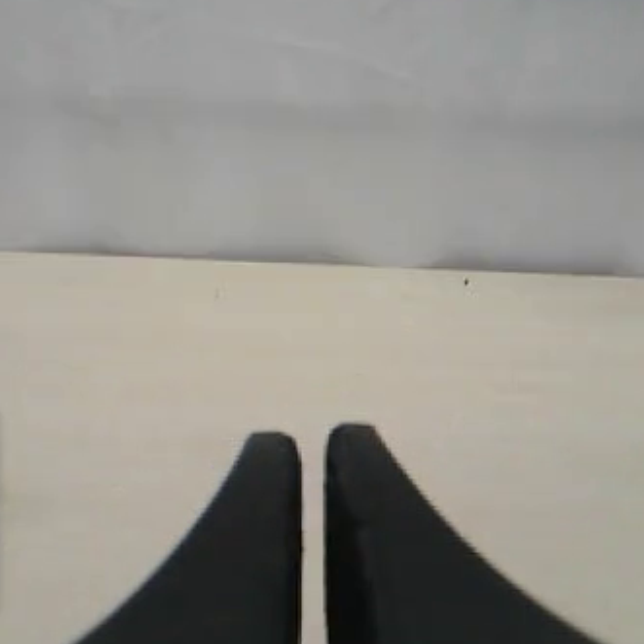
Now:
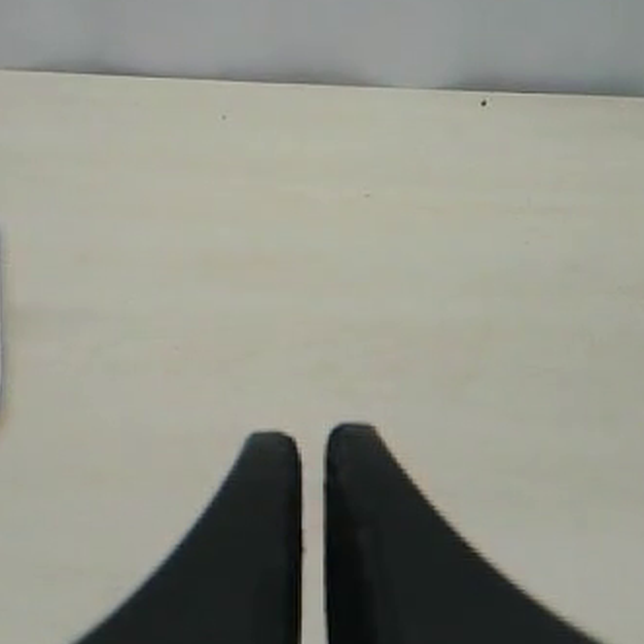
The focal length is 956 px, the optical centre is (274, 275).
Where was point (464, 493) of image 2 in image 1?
out of view
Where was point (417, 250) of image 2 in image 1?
[403, 429]
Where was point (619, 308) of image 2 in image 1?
[602, 490]
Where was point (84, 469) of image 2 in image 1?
out of view
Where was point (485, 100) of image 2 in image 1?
[468, 279]
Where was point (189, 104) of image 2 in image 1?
[184, 283]
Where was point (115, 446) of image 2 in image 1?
hidden
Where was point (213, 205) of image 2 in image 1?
[205, 384]
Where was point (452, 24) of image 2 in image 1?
[433, 208]
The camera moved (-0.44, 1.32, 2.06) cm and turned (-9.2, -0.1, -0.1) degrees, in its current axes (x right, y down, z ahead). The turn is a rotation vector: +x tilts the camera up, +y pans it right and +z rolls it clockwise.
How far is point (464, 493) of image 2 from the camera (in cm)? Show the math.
Match in image 1: out of view, so can't triangulate
Estimated depth ~ 37.4 cm
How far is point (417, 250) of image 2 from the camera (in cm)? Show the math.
Match in image 1: (403, 429)
Lens distortion: small
Corrected for the turn = (403, 429) rotated by (9.2, 0.1, 0.1) degrees = (403, 274)
Parallax in y = 274 - 250 = 24 px
Pixels from centre = 274 - 275 = -1 px
Depth = (focal length * move down - pixels from centre * move ahead) / parallax = (956 * 1.32 - (-1) * 2.06) / 24 = (1261.92 - (-2.06)) / 24 = 1263.98 / 24 = 52.7 cm
